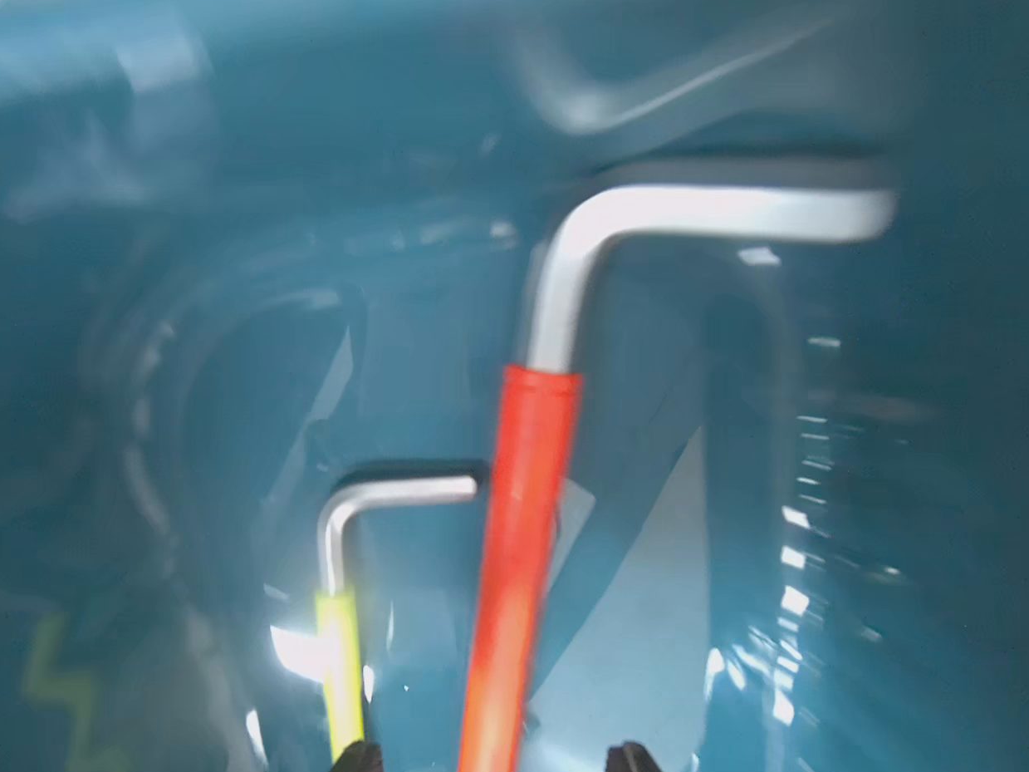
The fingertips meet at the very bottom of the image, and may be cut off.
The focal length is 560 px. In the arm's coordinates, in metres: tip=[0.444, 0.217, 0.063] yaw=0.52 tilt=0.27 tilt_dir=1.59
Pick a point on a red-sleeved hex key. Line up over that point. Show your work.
Red-sleeved hex key: pixel (517, 578)
Going straight down, the gripper lands at: (486, 669)
Error right in the picture: about 0.006 m
Error up in the picture: about 0.019 m
Picture right, in the arm's axes = (cos(yaw), sin(yaw)) = (cos(0.52), sin(0.52)) = (0.868, 0.497)
Picture up, in the arm's axes = (-sin(yaw), cos(yaw)) = (-0.497, 0.868)
Move = error right * picture right + error up * picture up = 0.006 * (0.868, 0.497) + 0.019 * (-0.497, 0.868) = (-0.004, 0.019) m
New position = tip + move = (0.444, 0.217) + (-0.004, 0.019) = (0.440, 0.236) m
Distance to move = sqrt((-0.004)^2 + 0.019^2) = 0.019 m
Lined up before the move (within 0.02 m)? 0.019 < 0.02, so yes
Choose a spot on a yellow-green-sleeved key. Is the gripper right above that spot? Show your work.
Yellow-green-sleeved key: pixel (343, 653)
Going straight down, the gripper lands at: (486, 669)
Error right in the picture: about -0.031 m
Error up in the picture: about -0.001 m
Picture right, in the arm's axes = (cos(yaw), sin(yaw)) = (cos(0.52), sin(0.52)) = (0.868, 0.497)
Picture up, in the arm's axes = (-sin(yaw), cos(yaw)) = (-0.497, 0.868)
Move = error right * picture right + error up * picture up = -0.031 * (0.868, 0.497) + (-0.001) * (-0.497, 0.868) = (-0.026, -0.016) m
New position = tip + move = (0.444, 0.217) + (-0.026, -0.016) = (0.418, 0.201) m
Distance to move = sqrt((-0.026)^2 + (-0.016)^2) = 0.031 m
Lined up (within 0.02 m)? 0.031 >= 0.02, so no
